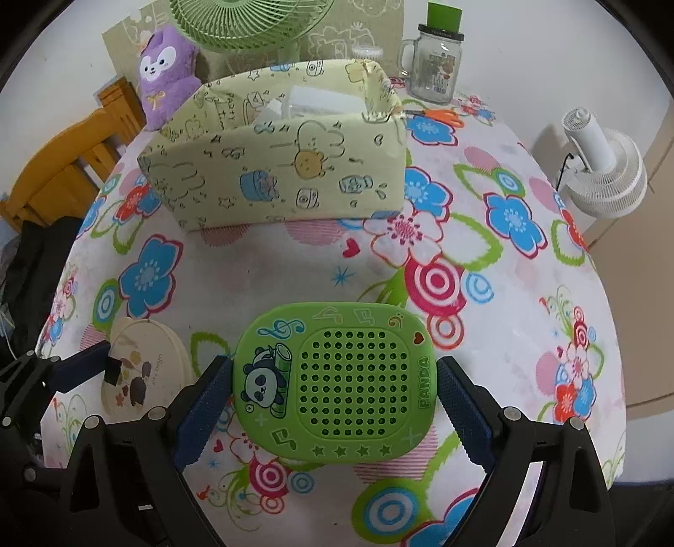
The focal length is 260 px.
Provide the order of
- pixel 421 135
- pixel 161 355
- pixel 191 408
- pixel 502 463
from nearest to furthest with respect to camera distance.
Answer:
1. pixel 502 463
2. pixel 191 408
3. pixel 161 355
4. pixel 421 135

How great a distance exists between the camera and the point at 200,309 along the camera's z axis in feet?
0.62

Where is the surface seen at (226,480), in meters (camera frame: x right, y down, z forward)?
(-0.075, 0.135, 0.132)

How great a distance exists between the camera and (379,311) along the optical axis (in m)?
0.12

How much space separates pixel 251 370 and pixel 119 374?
98 mm

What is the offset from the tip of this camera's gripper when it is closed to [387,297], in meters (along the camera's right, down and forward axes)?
(0.037, -0.029, 0.058)

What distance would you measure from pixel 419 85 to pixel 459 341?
39.3 centimetres

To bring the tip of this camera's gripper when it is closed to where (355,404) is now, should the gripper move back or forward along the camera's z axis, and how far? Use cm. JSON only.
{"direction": "back", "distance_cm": 2.8}

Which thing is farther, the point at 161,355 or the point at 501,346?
the point at 501,346

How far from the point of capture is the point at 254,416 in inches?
3.86

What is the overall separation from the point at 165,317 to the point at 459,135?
0.41 meters

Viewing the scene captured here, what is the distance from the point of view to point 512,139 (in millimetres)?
289

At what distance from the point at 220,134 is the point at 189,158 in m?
0.03

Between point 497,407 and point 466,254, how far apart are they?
158 millimetres

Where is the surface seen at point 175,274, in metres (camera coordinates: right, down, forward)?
(-0.144, -0.013, 0.203)

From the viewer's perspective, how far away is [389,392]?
10.2 centimetres

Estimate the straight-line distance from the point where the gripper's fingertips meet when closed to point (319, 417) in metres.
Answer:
0.04

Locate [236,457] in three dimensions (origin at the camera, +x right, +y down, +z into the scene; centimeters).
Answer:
(-6.8, 11.6, 14.1)

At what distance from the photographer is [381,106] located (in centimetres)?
17.0

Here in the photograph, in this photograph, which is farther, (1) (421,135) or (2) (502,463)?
(1) (421,135)

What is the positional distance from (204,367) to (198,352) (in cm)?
1.3

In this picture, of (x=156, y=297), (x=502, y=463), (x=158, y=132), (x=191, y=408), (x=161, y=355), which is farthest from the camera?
(x=156, y=297)

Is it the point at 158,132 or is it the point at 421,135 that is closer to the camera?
the point at 158,132

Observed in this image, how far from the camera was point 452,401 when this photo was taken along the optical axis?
91 mm

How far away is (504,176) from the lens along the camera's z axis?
246mm

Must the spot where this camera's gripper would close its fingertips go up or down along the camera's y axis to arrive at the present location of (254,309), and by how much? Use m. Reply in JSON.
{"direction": "up", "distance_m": 0.021}

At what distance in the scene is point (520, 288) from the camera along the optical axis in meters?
0.18
